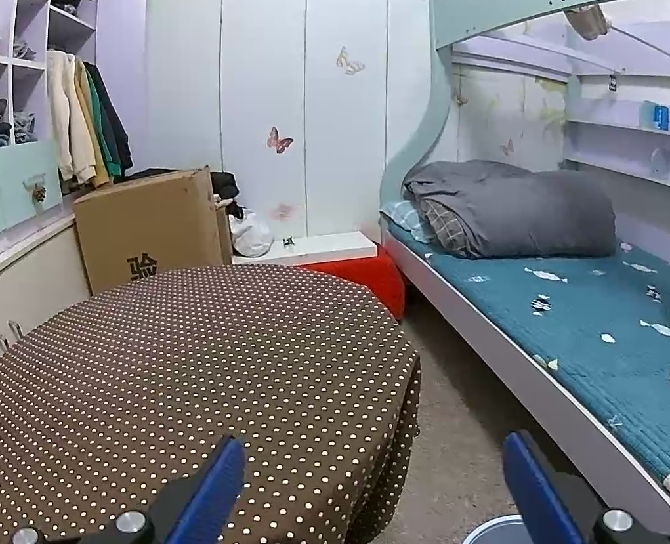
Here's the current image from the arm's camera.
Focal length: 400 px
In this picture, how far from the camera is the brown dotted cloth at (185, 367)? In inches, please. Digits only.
15.1
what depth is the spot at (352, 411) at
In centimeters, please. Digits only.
30.7
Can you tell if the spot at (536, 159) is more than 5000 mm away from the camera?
no
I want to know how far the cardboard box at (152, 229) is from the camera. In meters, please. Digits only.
1.184
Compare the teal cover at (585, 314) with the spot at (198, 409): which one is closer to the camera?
spot at (198, 409)
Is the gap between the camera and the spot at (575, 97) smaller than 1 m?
no
